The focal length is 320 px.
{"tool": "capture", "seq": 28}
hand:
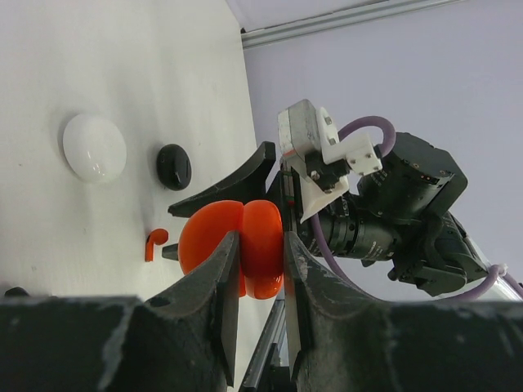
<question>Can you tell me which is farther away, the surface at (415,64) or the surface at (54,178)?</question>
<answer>surface at (415,64)</answer>
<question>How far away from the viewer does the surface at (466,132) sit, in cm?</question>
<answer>77.9</answer>
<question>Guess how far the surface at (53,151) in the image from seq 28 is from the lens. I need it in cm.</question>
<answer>19.7</answer>
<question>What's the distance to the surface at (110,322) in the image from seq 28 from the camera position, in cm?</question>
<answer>3.3</answer>
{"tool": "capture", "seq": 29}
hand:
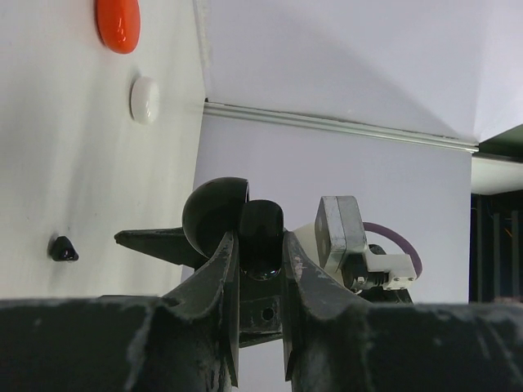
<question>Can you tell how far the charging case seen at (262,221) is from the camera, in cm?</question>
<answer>13.0</answer>
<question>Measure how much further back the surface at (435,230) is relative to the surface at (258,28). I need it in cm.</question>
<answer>39.3</answer>
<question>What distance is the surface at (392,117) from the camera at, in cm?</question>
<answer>96.5</answer>
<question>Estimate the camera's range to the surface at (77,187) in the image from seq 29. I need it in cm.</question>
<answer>22.6</answer>
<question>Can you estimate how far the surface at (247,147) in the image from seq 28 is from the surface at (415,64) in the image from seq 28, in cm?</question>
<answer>46.7</answer>
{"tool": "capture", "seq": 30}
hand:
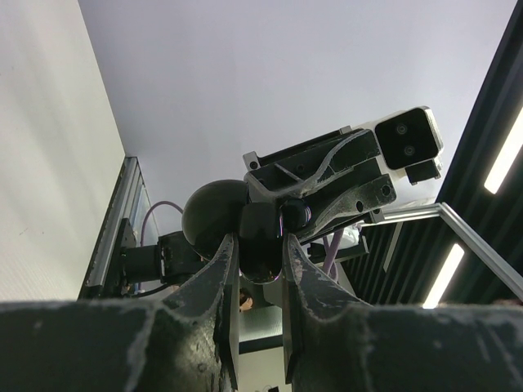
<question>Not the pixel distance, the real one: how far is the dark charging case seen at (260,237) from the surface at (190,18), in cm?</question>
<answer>62.1</answer>
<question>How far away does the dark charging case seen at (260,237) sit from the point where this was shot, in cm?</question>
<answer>12.9</answer>
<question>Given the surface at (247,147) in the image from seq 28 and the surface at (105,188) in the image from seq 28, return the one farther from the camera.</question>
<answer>surface at (247,147) in the image from seq 28</answer>
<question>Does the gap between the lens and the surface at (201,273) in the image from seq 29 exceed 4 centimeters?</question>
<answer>yep</answer>
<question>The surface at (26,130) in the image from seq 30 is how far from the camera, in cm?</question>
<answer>32.6</answer>
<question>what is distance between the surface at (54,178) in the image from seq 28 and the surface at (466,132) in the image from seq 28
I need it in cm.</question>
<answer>86.7</answer>
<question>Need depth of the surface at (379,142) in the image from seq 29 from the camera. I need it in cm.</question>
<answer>105.4</answer>
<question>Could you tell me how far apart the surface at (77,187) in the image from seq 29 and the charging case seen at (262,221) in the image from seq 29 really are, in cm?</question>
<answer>16.5</answer>
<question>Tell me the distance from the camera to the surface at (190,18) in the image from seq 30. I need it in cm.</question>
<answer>61.4</answer>
